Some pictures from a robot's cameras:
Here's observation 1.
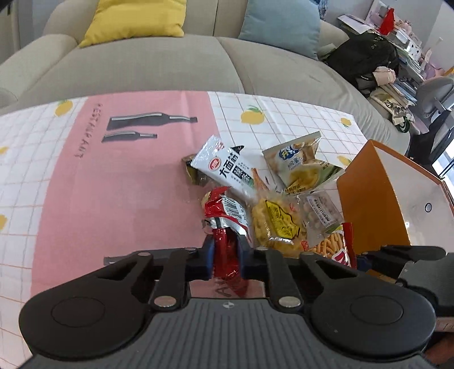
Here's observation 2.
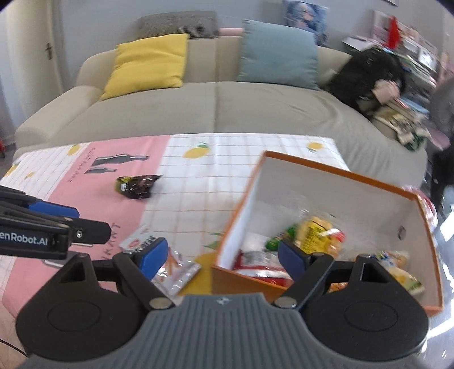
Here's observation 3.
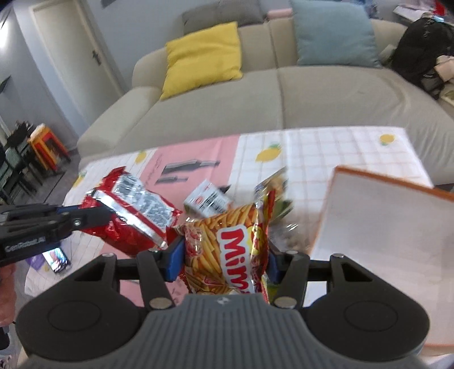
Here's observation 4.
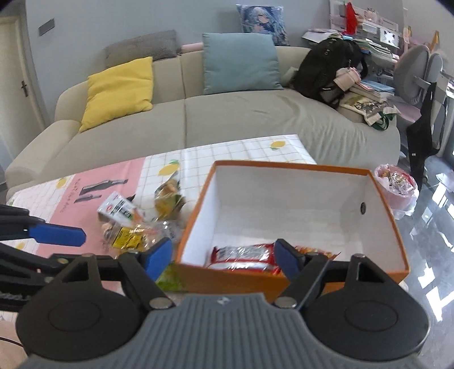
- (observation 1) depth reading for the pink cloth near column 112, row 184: 272 mm
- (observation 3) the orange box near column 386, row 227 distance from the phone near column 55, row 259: 763 mm
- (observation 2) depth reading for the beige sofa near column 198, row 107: 766 mm
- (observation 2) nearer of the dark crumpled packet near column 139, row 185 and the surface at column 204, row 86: the dark crumpled packet near column 139, row 185
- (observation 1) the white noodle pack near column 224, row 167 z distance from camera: 283 mm
